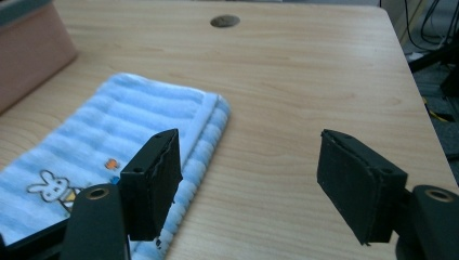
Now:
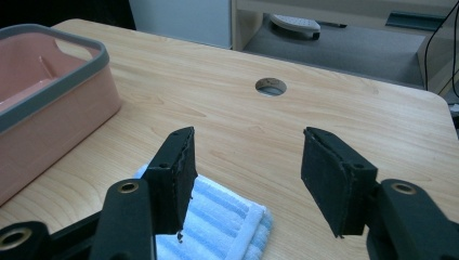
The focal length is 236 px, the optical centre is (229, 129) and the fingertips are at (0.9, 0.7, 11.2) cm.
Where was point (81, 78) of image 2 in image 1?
[23, 10]
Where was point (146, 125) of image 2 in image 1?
[105, 65]
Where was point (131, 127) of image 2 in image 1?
[90, 69]
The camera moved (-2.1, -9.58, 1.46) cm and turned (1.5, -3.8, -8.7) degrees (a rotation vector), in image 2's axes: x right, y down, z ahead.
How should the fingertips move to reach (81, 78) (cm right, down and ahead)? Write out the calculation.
In image 1: (23, 10)
Lens distortion: small
Corrected for the turn = (23, 10) rotated by (-1.5, 3.8, 8.7) degrees = (70, -3)
Parallax in y = -3 − 78 = -81 px
Pixels from centre = -3 − 129 = -132 px
Depth = (focal length × move down − pixels from centre × move ahead) ÷ parallax = (236 × (-9.58) − (-132) × 1.46) ÷ (-81) = (-2260.88 − (-192.72)) ÷ (-81) = -2068.16 ÷ (-81) = 25.5 cm
Right of the camera = (x − centre x) × depth ÷ focal length = (81 − 229) × 25.5 ÷ 236 = -16.0 cm
Down from the camera = (y − centre y) × depth ÷ focal length = (78 − 129) × 25.5 ÷ 236 = -5.5 cm
Offset = (right, down, depth) − fingertips = (-16.0, -5.5, 25.5) − (0.9, 0.7, 11.2) = (-16.9, -6.2, 14.3) cm
Between the fingers? no
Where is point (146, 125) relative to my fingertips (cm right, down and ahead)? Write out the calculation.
In image 1: (105, 65)
Lens distortion: small
Corrected for the turn = (105, 65) rotated by (-1.5, 3.8, 8.7) degrees = (135, 57)
Parallax in y = 57 − 125 = -68 px
Pixels from centre = 57 − 129 = -72 px
Depth = (focal length × move down − pixels from centre × move ahead) ÷ parallax = (236 × (-9.58) − (-72) × 1.46) ÷ (-68) = (-2260.88 − (-105.12)) ÷ (-68) = -2155.76 ÷ (-68) = 31.7 cm
Right of the camera = (x − centre x) × depth ÷ focal length = (146 − 229) × 31.7 ÷ 236 = -11.1 cm
Down from the camera = (y − centre y) × depth ÷ focal length = (125 − 129) × 31.7 ÷ 236 = -0.5 cm
Offset = (right, down, depth) − fingertips = (-11.1, -0.5, 31.7) − (0.9, 0.7, 11.2) = (-12.0, -1.2, 20.5) cm
Between the fingers? no
